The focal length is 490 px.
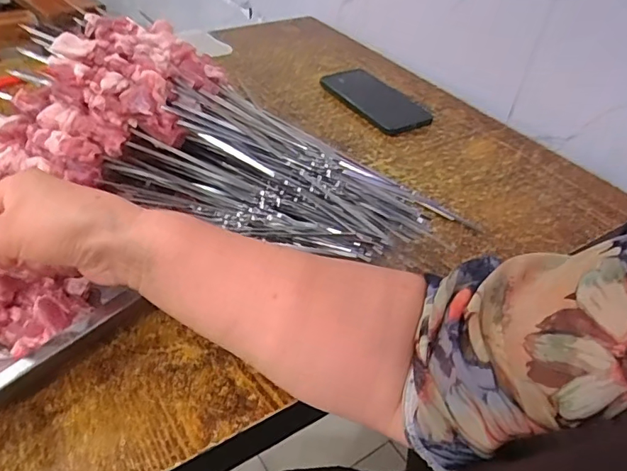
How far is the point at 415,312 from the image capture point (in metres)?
0.304

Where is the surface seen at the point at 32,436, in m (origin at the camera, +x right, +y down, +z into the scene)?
(-0.178, 0.128, 0.311)

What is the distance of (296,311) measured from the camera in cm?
29.7

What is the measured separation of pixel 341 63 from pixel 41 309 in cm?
60.1

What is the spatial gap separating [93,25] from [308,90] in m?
0.327

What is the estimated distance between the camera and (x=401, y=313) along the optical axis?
0.301m

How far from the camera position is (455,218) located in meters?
0.496

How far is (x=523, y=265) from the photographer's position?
0.937 feet

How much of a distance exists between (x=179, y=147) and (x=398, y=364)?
0.859 ft

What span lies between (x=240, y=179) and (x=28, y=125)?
19.0cm

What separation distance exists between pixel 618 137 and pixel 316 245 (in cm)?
40.3

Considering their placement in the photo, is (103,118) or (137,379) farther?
(103,118)

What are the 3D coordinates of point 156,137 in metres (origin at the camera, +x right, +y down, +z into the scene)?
(-0.135, -0.084, 0.419)

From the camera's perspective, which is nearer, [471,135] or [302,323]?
[302,323]

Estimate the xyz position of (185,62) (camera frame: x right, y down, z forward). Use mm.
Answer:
(-118, -160, 452)

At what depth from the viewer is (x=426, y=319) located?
0.298 m

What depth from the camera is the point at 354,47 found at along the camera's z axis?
822 mm

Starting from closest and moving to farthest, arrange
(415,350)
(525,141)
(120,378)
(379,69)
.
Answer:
(415,350), (120,378), (525,141), (379,69)

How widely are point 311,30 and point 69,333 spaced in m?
0.739

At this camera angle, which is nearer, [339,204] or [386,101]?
[339,204]

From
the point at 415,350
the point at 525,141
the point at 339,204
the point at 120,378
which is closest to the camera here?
the point at 415,350

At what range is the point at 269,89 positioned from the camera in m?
0.704

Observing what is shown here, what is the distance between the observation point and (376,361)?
0.976 ft
